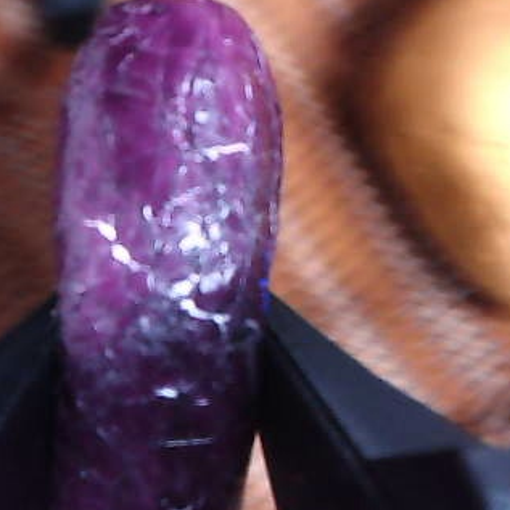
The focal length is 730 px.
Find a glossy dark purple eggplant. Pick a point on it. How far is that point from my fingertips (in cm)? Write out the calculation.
Where the fingertips would meet: at (159, 311), depth ≈ 13.3 cm
Glossy dark purple eggplant: at (166, 245), depth ≈ 9.0 cm
Ahead = object depth − fingertip depth = 9.0 − 13.3 = -4.3 cm
Right of the fingertips ≈ 0.1 cm
Down from the fingertips ≈ -1.7 cm
Straight-line distance = √(ahead² + right² + down²) = √((-4.3)² + 0.1² + (-1.7)²) = 4.6 cm
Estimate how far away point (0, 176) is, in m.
0.172
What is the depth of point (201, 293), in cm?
9.1
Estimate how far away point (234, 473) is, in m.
0.100
